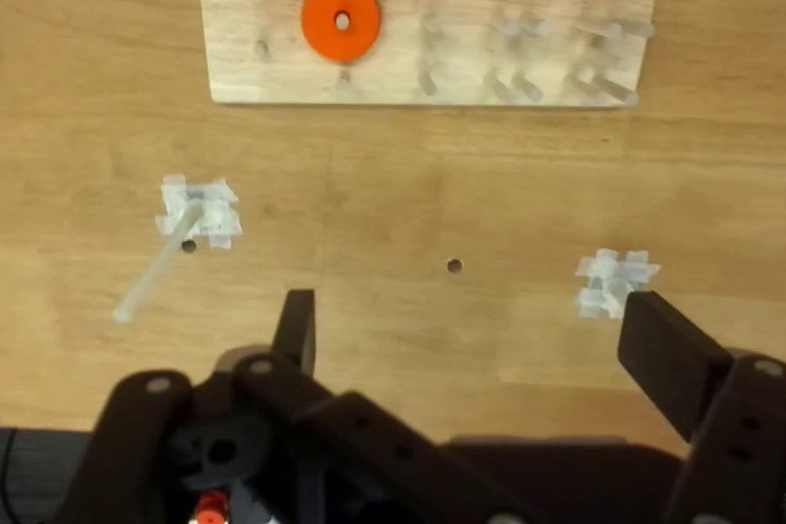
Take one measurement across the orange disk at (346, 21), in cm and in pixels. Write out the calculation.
Real size: about 3.7 cm
Opposite edges: (304, 1), (377, 37)
Apparent size = sqrt((377 - 304)^2 + (37 - 1)^2) = 81 px
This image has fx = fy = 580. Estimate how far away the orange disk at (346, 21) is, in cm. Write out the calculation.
Distance from the camera = focal length * real size / apparent size = 580 * 3.7 / 81 = 26.5 cm
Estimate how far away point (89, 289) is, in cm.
35.0
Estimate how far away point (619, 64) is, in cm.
28.5
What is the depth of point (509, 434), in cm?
40.1
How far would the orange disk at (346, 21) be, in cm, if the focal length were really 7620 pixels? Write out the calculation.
Distance from the camera = focal length * real size / apparent size = 7620 * 3.7 / 81 = 348.1 cm
